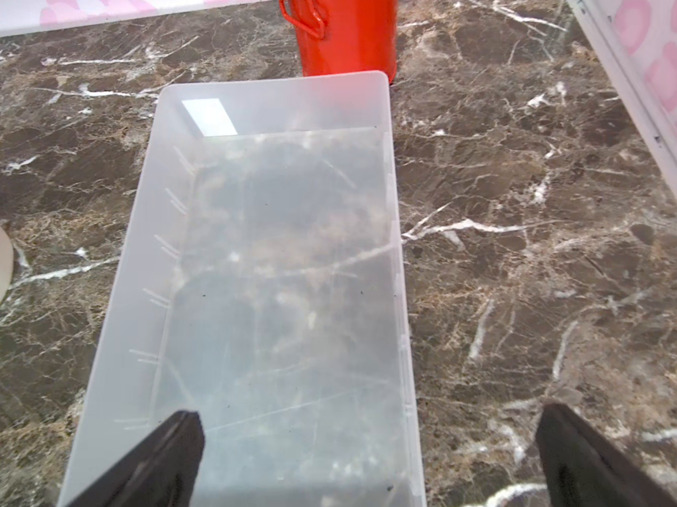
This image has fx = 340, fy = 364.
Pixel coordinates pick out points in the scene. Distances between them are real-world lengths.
point (x=461, y=133)–point (x=240, y=131) distance ... 8 inches
distance from camera to point (x=461, y=133) ... 12 inches
point (x=167, y=13) z-depth ... 15 inches
line length point (x=528, y=181) to point (x=167, y=13) ... 16 inches
closest to lens, point (x=240, y=131) or point (x=616, y=40) ... Point (x=240, y=131)
